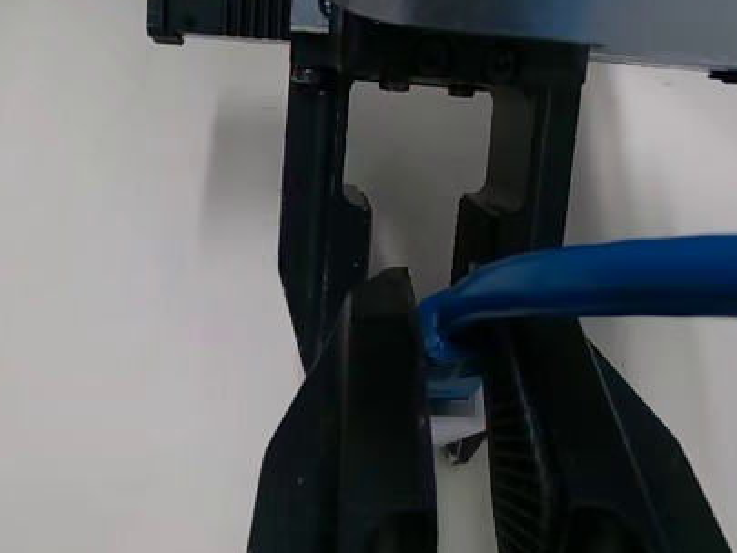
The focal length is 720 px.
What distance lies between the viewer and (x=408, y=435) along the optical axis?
65mm

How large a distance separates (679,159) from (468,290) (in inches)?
4.86

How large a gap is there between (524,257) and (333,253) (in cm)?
5.5

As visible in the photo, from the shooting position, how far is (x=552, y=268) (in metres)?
0.063

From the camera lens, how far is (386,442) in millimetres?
64

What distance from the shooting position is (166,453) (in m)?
0.141

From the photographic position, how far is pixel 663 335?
0.157 metres

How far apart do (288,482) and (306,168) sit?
0.208ft

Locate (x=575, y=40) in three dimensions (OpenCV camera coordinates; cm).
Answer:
(1.8, -2.0, 6.1)

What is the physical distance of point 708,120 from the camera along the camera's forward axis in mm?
179

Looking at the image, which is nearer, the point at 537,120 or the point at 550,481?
the point at 550,481

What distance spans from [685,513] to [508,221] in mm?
68

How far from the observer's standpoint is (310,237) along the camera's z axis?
120 mm

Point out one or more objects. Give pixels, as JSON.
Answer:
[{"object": "blue cable", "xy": [706, 277]}]

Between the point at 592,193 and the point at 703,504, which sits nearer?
the point at 703,504

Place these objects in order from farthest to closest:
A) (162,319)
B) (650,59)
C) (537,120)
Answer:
(162,319) → (537,120) → (650,59)

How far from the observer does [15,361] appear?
146 mm

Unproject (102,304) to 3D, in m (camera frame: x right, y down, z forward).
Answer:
(-0.056, 0.006, 0.152)
